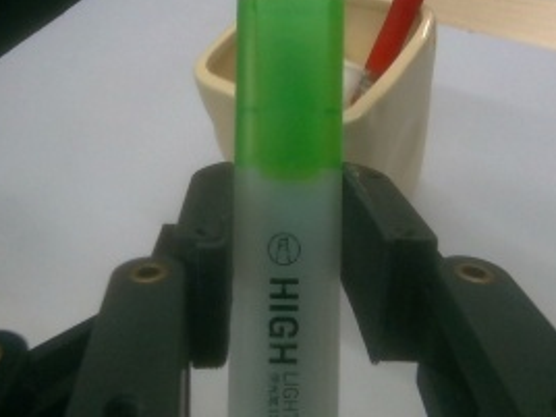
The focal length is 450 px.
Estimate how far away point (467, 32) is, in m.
0.342
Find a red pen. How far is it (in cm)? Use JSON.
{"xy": [401, 11], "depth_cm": 18.5}
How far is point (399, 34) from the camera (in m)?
0.188
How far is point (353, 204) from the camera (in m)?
0.082
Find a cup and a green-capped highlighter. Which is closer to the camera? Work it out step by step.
Cup: at (395, 113), depth ≈ 17.5 cm
Green-capped highlighter: at (287, 179), depth ≈ 7.9 cm
Comparison: 7.9 < 17.5
Answer: green-capped highlighter
